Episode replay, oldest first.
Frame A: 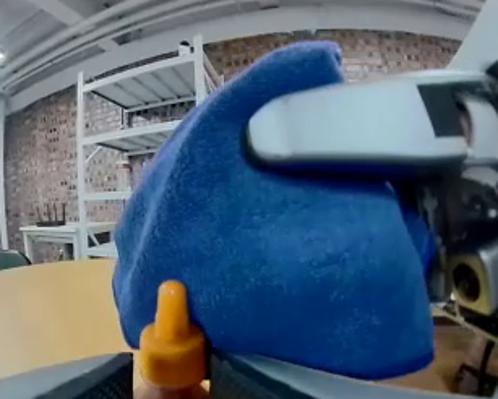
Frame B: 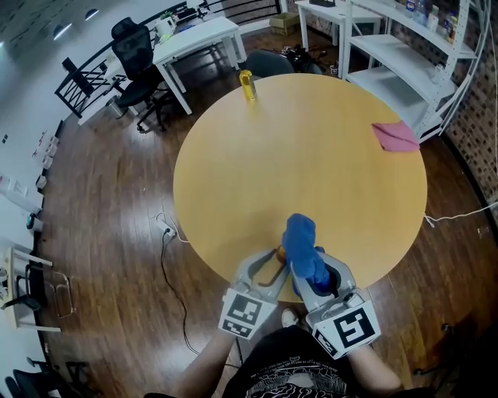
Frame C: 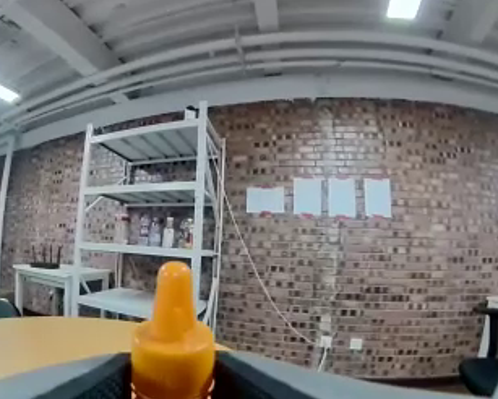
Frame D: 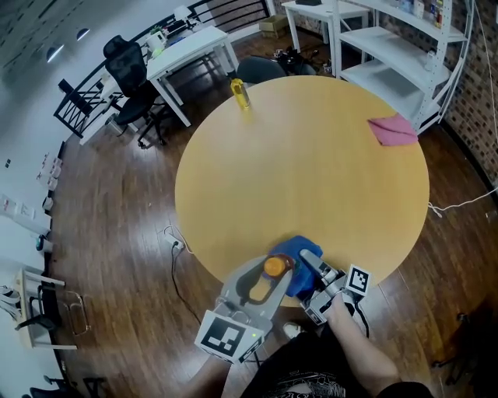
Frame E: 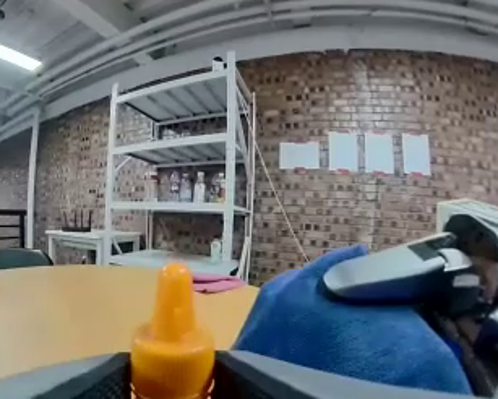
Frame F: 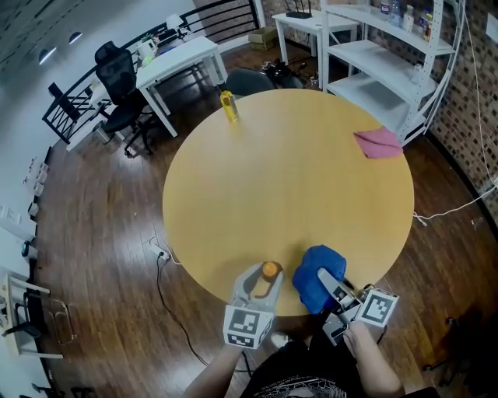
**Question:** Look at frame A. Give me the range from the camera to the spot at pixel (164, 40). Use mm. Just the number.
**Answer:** 2136

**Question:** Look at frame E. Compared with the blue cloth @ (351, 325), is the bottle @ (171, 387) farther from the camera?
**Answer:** nope

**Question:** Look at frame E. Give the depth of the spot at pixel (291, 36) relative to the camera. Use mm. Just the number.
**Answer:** 2120

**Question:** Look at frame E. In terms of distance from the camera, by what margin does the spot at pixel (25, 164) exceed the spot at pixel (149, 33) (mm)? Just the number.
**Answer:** 723

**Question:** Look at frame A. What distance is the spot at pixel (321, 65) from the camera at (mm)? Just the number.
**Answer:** 116

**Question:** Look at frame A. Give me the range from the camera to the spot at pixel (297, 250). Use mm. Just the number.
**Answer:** 107

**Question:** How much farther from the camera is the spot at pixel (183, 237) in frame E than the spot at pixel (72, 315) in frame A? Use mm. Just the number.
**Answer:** 1825

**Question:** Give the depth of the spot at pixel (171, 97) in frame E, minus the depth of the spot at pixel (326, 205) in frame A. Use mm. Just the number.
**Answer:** 1704

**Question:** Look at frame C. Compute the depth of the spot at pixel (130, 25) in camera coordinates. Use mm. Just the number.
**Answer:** 1880

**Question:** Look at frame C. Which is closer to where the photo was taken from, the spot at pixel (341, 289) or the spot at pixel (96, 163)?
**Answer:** spot at pixel (341, 289)

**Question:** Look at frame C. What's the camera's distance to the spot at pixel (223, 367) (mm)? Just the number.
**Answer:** 81

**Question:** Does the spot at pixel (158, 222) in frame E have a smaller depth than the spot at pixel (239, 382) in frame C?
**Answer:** nope

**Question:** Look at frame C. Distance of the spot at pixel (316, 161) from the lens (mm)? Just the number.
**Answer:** 2105

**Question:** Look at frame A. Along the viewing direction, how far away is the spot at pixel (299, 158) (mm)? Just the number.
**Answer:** 110

